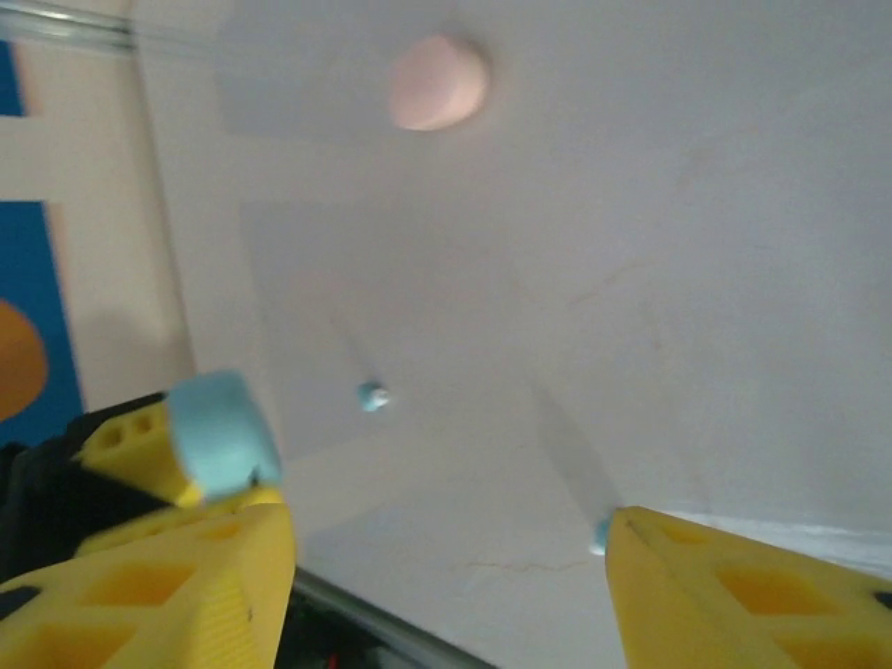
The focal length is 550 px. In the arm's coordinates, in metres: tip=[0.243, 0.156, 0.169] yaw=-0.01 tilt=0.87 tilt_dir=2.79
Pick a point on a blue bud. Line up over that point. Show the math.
Blue bud: pixel (372, 396)
Going straight down, the gripper lands at: (774, 369)
Error right in the image ≈ -0.244 m
Error up in the image ≈ -0.069 m
Image right, in the arm's axes = (cos(yaw), sin(yaw)) = (cos(-0.01), sin(-0.01)) = (1.000, -0.010)
Image up, in the arm's axes = (-sin(yaw), cos(yaw)) = (0.010, 1.000)
Move = error right × image right + error up × image up = -0.244 × (1.000, -0.010) + (-0.069) × (0.010, 1.000) = (-0.245, -0.067) m
New position = tip + move = (0.243, 0.156) + (-0.245, -0.067) = (-0.002, 0.089) m
Distance to move = √((-0.245)² + (-0.067)²) = 0.254 m
Already lined up (within 0.02 m)? 0.254 ≥ 0.02, so no
